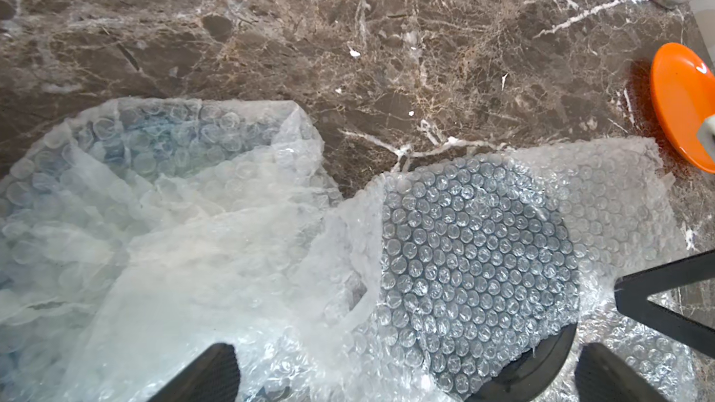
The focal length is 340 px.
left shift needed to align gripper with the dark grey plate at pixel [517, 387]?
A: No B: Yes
A

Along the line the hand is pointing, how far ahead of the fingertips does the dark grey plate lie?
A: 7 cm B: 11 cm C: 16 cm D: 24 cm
A

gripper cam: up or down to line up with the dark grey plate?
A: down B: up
A

